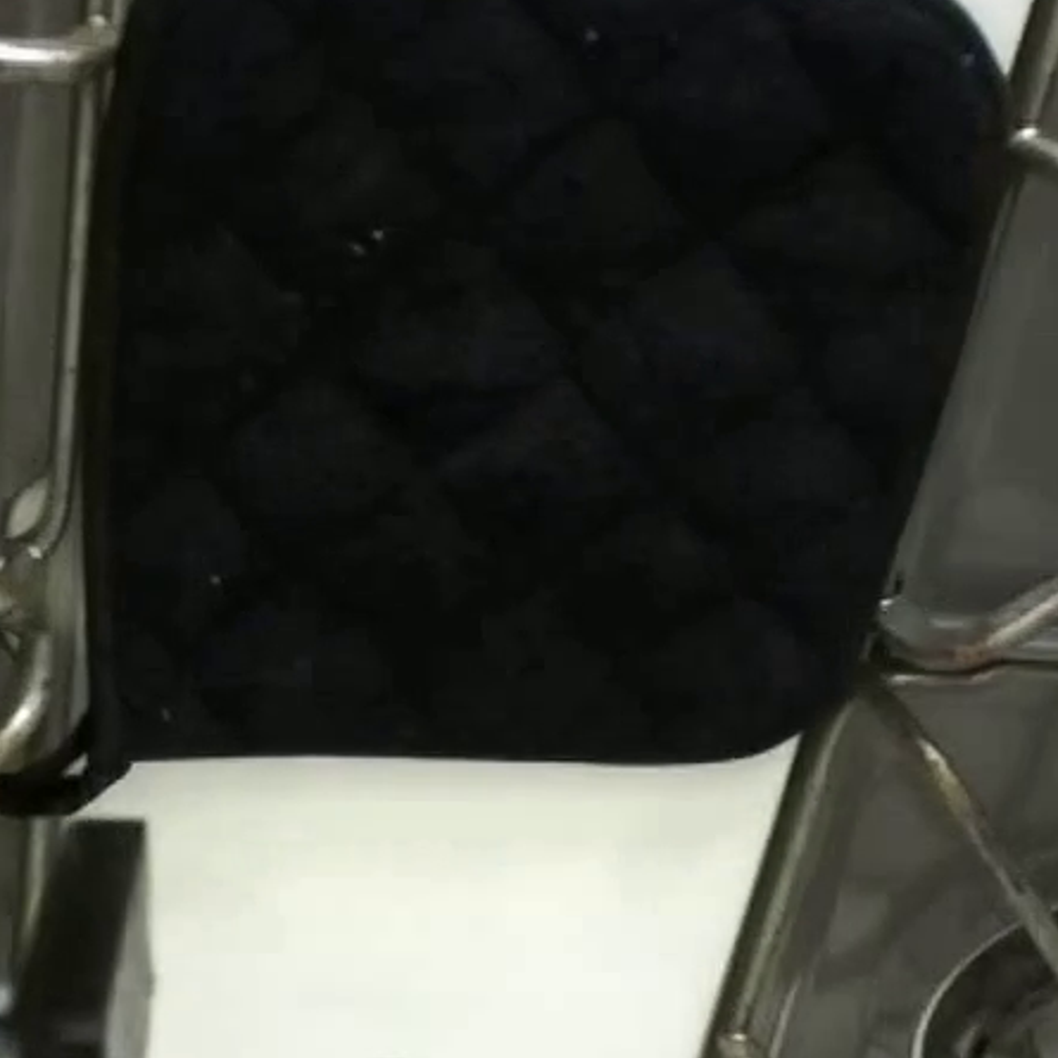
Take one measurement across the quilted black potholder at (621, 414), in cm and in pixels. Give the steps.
Physical span ≈ 16.9 cm
Edge pixels: (86, 327), (921, 463)
Span in pixels = sqrt((921 - 86)^2 + (463 - 327)^2) = 846 px
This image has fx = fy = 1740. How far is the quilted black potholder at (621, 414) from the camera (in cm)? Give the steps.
Distance = focal length * physical span / span in pixels = 1740 * 16.9 / 846 = 34.8 cm
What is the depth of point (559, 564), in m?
0.359
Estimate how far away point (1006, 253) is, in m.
0.361
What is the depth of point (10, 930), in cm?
41.4
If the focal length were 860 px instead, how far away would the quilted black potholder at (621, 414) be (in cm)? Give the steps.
Distance = focal length * physical span / span in pixels = 860 * 16.9 / 846 = 17.2 cm
